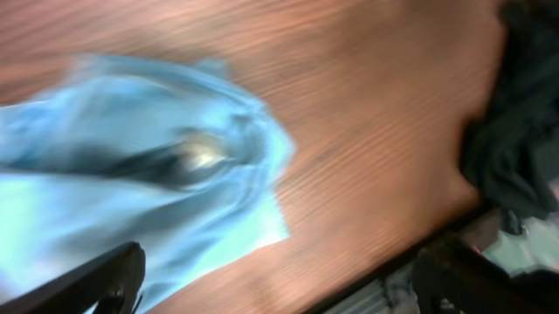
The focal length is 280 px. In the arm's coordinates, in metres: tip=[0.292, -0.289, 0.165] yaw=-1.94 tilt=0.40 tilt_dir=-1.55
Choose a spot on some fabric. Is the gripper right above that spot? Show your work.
Fabric: at (146, 149)
Spot straight below the gripper: (210, 142)
Offset right in the image: about -0.050 m
Offset up in the image: about -0.003 m
Image right, in the arm's axes = (cos(yaw), sin(yaw)) = (cos(-1.94), sin(-1.94)) = (-0.361, -0.933)
Image up, in the arm's axes = (-sin(yaw), cos(yaw)) = (0.933, -0.361)
Move = offset right * image right + offset up * image up = -0.050 * (-0.361, -0.933) + (-0.003) * (0.933, -0.361) = (0.015, 0.048) m
New position = tip + move = (0.292, -0.289) + (0.015, 0.048) = (0.307, -0.241) m
Length of the move = sqrt(0.015^2 + 0.048^2) = 0.050 m
Lined up (within 0.02 m)? 0.050 >= 0.02, so no
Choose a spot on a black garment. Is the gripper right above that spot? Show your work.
Black garment: at (509, 166)
Spot straight below the gripper: (210, 142)
Offset right in the image: about 0.393 m
Offset up in the image: about -0.062 m
Image right, in the arm's axes = (cos(yaw), sin(yaw)) = (cos(-1.94), sin(-1.94)) = (-0.361, -0.933)
Image up, in the arm's axes = (-sin(yaw), cos(yaw)) = (0.933, -0.361)
Move = offset right * image right + offset up * image up = 0.393 * (-0.361, -0.933) + (-0.062) * (0.933, -0.361) = (-0.200, -0.344) m
New position = tip + move = (0.292, -0.289) + (-0.200, -0.344) = (0.092, -0.633) m
Length of the move = sqrt((-0.200)^2 + (-0.344)^2) = 0.398 m
Lined up (within 0.02 m)? 0.398 >= 0.02, so no
